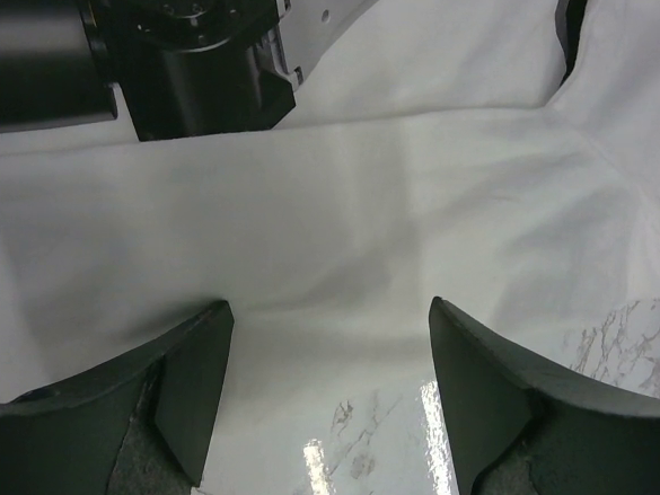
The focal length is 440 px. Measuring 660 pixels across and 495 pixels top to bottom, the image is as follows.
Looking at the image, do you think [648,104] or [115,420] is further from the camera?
[648,104]

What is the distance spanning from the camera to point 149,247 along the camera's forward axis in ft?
0.456

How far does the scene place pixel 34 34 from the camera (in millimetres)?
117

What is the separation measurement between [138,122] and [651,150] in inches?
10.40

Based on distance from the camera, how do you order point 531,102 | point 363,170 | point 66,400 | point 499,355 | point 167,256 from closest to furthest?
point 66,400, point 499,355, point 167,256, point 363,170, point 531,102

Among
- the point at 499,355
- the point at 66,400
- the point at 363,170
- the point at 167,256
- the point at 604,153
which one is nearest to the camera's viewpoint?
the point at 66,400

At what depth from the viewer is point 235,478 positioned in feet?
0.549

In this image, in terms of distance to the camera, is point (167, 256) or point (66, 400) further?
point (167, 256)

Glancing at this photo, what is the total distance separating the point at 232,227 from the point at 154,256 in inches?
1.06

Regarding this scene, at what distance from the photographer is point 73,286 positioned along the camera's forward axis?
132mm

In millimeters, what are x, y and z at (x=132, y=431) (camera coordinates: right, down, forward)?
(-35, 32, 76)

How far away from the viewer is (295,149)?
154mm

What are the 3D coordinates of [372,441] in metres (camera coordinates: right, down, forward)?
(0.019, 0.087, 0.194)

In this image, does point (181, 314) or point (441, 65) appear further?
point (441, 65)

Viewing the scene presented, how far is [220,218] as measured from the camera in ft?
0.483

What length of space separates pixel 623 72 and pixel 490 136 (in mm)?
95

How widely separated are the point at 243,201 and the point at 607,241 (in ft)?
0.678

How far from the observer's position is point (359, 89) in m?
0.161

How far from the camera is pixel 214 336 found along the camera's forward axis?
0.129 metres

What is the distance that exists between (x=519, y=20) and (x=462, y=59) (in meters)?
0.035

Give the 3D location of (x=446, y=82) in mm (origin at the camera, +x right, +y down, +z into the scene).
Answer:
(46, -66, 177)

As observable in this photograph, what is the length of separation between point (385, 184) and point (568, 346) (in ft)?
0.514

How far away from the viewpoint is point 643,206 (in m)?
0.253
